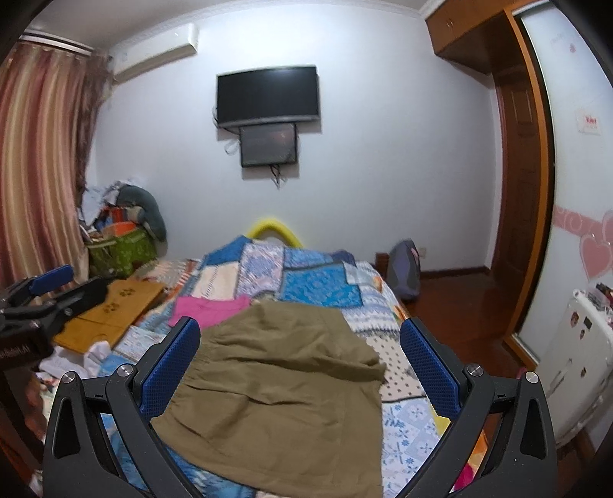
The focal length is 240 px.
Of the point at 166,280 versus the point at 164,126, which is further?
the point at 164,126

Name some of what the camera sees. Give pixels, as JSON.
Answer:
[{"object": "white appliance", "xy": [579, 360]}]

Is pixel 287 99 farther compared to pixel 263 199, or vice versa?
pixel 263 199

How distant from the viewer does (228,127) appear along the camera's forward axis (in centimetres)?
148.5

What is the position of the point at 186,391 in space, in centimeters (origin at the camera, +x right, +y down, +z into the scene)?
(-17.7, 21.5, 29.5)

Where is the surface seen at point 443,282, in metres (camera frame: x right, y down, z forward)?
(1.277, 0.250, 1.812)

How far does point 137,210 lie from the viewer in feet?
4.886

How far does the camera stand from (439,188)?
1645mm

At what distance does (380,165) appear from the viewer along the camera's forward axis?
1596 mm

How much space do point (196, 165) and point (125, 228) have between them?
0.725m

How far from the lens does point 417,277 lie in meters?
1.594

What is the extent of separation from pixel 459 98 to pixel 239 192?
2.068m

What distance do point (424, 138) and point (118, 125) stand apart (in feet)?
8.658

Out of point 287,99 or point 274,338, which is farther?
point 287,99

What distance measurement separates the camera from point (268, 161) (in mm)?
1529

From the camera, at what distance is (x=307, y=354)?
0.394 meters

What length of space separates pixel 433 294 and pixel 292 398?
171.8cm

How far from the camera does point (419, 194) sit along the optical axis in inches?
65.61
